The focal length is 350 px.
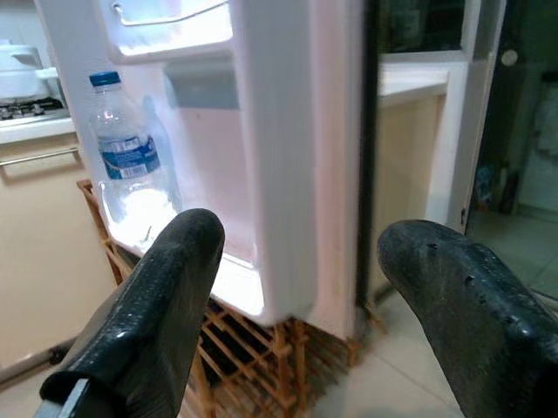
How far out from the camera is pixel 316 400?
36.67 inches

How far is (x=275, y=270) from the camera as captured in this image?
29.1 cm

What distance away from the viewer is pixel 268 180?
0.852ft

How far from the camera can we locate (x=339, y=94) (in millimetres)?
246

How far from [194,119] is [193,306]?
313 millimetres

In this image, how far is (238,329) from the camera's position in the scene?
0.792 m

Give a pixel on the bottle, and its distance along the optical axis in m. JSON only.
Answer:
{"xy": [129, 156], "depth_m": 0.394}

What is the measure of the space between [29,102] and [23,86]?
5.3 centimetres

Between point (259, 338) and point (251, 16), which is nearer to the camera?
point (251, 16)

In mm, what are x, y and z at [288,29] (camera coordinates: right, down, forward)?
(6, -114, 226)

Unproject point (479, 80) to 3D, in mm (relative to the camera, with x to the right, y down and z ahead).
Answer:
(605, -376, 1054)

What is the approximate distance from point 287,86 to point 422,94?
0.909 m

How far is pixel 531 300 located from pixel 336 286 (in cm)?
26.0

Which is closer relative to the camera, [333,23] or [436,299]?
[436,299]

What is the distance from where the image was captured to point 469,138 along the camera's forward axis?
111.5 centimetres

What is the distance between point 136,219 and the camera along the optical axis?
0.431 meters

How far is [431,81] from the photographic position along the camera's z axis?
107.0cm

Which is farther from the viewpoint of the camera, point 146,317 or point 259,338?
point 259,338
